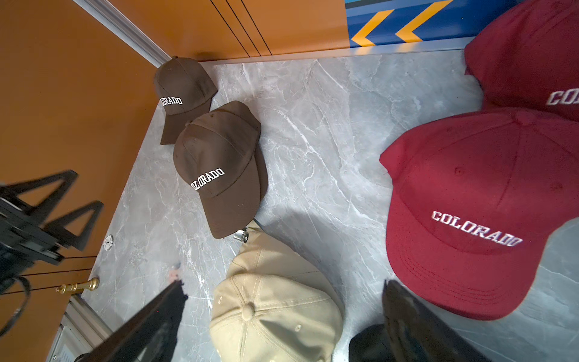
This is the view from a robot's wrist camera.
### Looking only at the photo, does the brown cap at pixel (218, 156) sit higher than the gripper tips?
Yes

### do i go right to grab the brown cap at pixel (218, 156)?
No

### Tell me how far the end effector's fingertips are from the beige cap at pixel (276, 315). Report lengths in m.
Roughly 0.173 metres

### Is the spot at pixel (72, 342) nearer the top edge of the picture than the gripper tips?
No

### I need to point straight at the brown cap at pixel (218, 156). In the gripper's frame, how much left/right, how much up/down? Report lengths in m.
Left: 0.124 metres, then down: 0.049 metres

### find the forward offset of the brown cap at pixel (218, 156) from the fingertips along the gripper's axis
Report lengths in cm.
Roughly 28.9 centimetres

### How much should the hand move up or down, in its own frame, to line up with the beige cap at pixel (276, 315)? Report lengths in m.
Down: 0.153 metres

